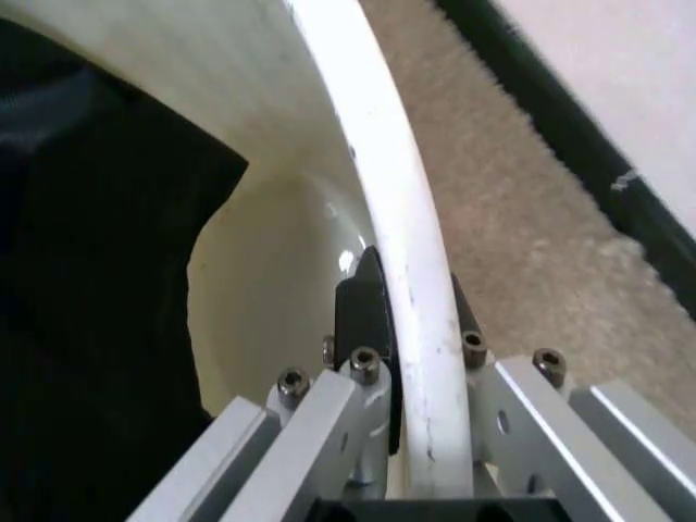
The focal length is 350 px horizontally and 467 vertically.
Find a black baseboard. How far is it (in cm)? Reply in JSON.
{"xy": [634, 211], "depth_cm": 30.4}
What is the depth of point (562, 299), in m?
0.34
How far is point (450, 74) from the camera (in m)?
0.36
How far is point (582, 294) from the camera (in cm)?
33.4
